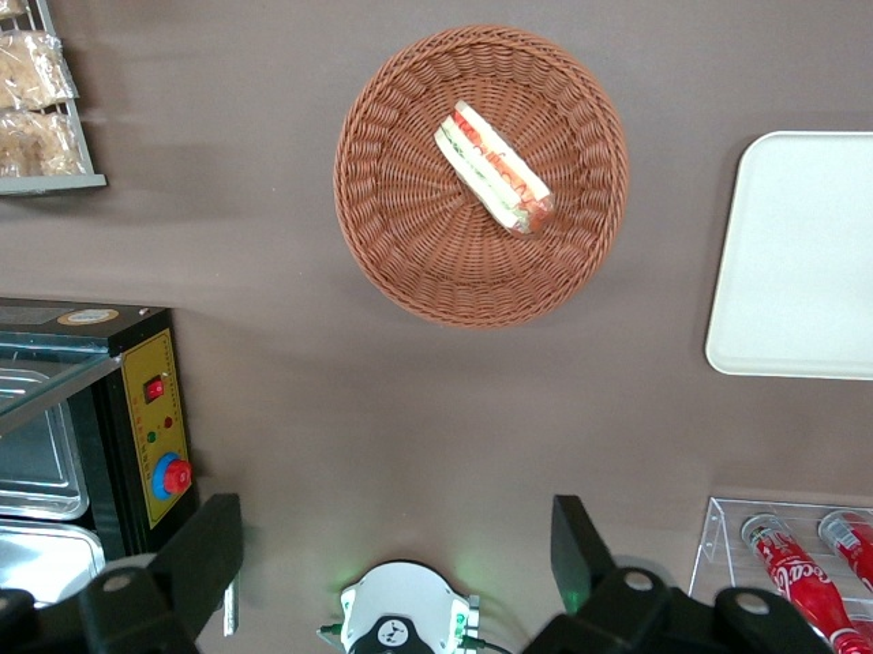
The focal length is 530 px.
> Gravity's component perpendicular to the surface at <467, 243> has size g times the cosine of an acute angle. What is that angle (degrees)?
1
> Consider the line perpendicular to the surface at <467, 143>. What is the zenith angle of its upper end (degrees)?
43
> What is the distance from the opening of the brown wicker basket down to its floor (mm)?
42
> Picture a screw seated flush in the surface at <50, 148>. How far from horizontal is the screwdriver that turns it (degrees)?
76
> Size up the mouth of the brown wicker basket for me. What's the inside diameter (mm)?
275
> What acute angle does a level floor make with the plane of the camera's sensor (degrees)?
19
